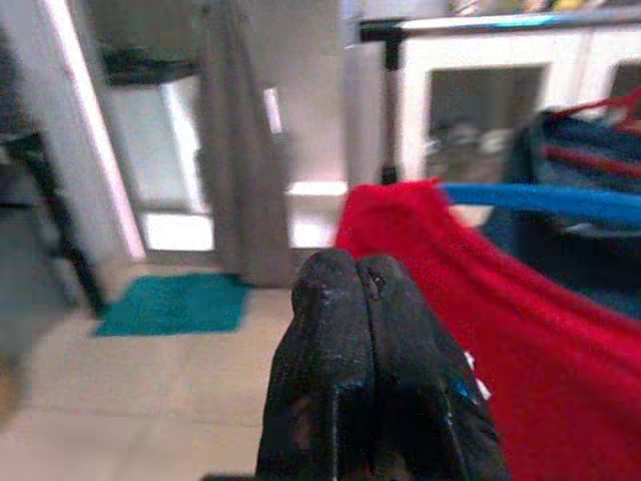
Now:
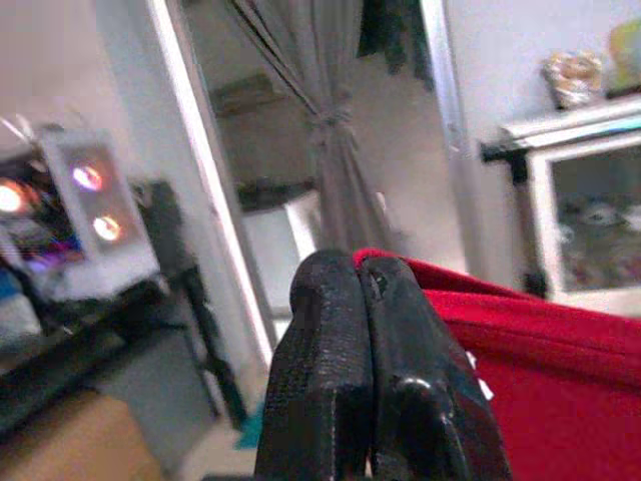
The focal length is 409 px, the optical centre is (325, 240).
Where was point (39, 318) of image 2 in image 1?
out of view
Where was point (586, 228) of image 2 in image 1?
[451, 146]
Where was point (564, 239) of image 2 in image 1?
[431, 151]
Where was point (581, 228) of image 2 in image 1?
[447, 145]
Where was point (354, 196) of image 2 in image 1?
[237, 81]
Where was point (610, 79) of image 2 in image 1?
[498, 4]
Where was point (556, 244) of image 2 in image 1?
[423, 155]
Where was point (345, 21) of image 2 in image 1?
out of view
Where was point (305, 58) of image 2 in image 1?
out of view
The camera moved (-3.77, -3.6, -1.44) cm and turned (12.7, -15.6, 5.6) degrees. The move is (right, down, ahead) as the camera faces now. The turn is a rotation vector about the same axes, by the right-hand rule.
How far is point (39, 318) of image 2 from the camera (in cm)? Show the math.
Same point in image 1: out of view, so can't triangulate
Depth by eye ≈ 101.0 cm
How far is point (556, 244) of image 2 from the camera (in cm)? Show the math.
Same point in image 1: (423, 155)
Lens distortion: small
With the camera's turn undone = (423, 155) rotated by (-12.7, 15.6, -5.6) degrees = (543, 228)
Shift in y = 228 - 244 = -16 px
Pixels from centre = 228 - 240 = -12 px
Depth = (focal length × move down - pixels from centre × move ahead) / shift = (409 × (-3.6) - (-12) × (-1.44)) / (-16) = (-1472.4 - 17.28) / (-16) = -1489.68 / (-16) = 93.1 cm
